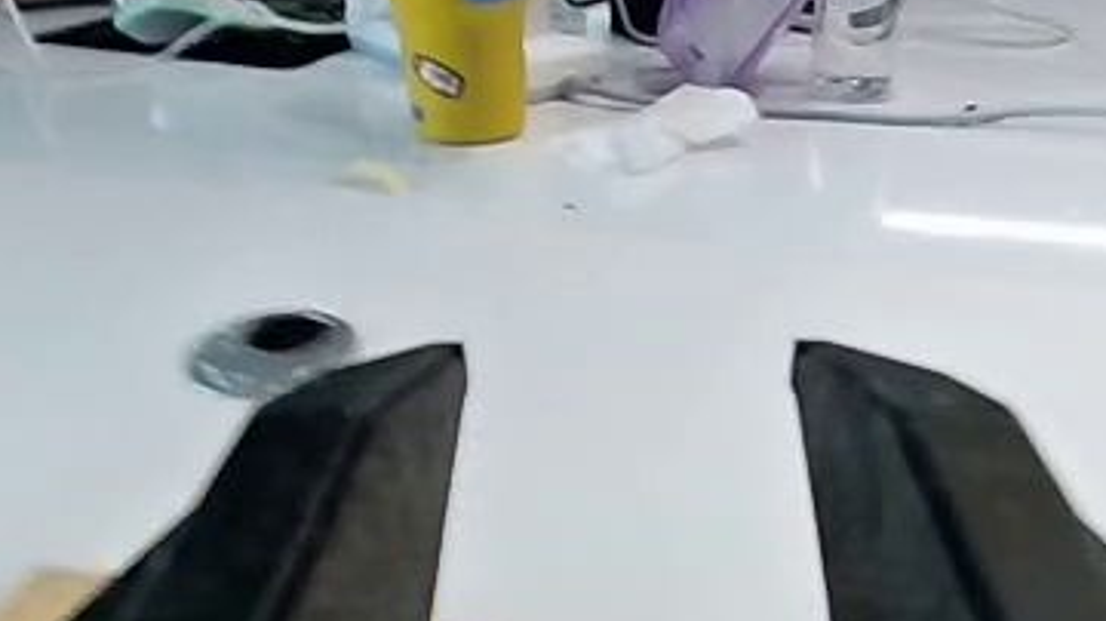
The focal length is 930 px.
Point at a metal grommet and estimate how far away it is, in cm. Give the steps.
Position in the image: (256, 358)
Endpoints: (196, 379), (347, 329)
Apparent size = sqrt((347 - 196)^2 + (379 - 329)^2) = 159 px
Physical size ≈ 5.5 cm
Distance = focal length * physical size / apparent size = 930 * 5.5 / 159 = 32.2 cm
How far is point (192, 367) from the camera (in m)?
0.329
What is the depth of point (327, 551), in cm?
6.4
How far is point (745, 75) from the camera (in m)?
0.607
